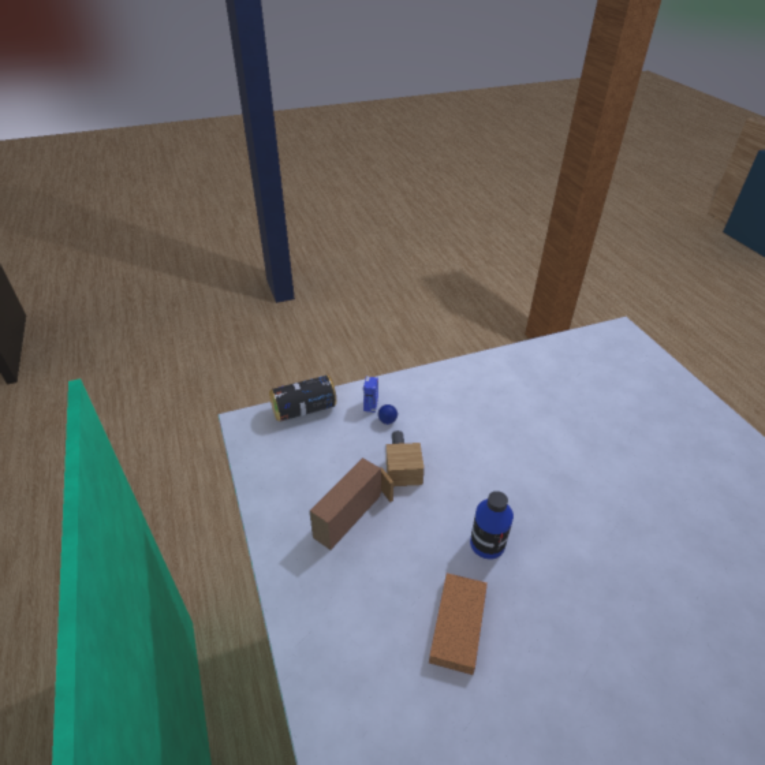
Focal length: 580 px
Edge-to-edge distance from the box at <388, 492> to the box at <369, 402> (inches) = 7.2
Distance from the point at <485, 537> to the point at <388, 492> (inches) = 7.3
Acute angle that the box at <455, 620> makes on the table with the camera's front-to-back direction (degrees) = 14
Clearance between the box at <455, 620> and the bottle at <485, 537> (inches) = 2.1
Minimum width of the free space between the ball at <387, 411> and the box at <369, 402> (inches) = 0.6
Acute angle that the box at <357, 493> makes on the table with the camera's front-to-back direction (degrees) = 36
